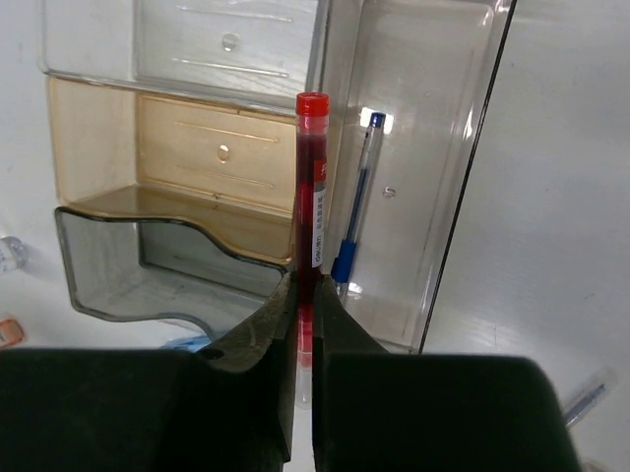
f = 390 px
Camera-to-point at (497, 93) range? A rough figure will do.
Looks like 216 mm.
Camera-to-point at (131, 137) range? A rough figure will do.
Looks like 286 mm.
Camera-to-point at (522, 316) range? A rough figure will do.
Looks like 249 mm.
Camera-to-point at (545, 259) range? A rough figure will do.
Looks like 235 mm.
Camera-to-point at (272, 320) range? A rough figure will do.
Looks like 97 mm.
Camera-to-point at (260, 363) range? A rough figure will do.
Looks like 72 mm.
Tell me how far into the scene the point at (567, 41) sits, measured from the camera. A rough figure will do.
Depth: 201 mm.
